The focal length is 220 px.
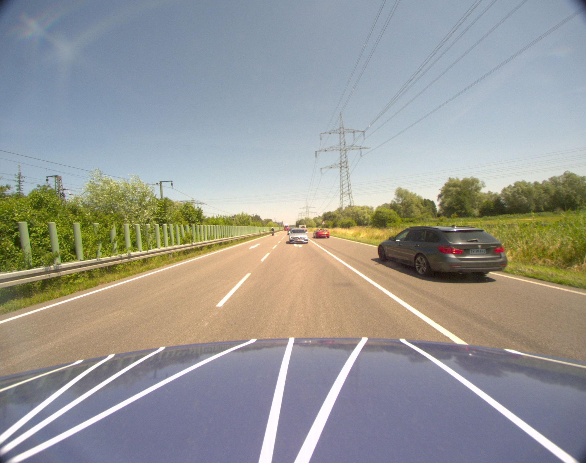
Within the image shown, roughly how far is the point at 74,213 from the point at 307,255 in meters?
11.5

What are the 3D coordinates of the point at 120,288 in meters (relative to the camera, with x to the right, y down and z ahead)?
(-5.23, 1.74, 6.54)

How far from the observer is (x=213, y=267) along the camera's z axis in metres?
9.64

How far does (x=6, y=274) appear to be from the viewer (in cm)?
528

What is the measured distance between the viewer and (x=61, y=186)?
2722 centimetres

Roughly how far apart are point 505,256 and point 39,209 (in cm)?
1367

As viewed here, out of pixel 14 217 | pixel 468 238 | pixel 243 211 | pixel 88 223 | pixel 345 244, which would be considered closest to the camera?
pixel 468 238

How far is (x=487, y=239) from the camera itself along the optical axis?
4.46 meters

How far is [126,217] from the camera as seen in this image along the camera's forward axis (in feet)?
38.5

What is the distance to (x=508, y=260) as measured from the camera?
13.0 feet

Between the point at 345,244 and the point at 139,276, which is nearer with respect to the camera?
the point at 139,276

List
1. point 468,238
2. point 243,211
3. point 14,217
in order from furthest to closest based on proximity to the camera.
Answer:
point 243,211, point 14,217, point 468,238

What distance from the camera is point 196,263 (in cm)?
1108

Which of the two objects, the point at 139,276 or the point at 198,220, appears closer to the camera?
the point at 139,276

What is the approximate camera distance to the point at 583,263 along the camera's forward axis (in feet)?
20.8

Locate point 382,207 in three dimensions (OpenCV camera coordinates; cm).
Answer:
(1644, -439, 3948)

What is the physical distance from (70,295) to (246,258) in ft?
23.1

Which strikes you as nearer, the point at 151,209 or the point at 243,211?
the point at 151,209

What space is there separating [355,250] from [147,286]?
37.1 feet

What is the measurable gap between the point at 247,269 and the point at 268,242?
14.8m

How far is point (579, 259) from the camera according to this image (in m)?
6.54

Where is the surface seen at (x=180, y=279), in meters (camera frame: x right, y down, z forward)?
(-3.86, 1.67, 7.41)

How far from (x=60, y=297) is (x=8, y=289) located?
92 cm
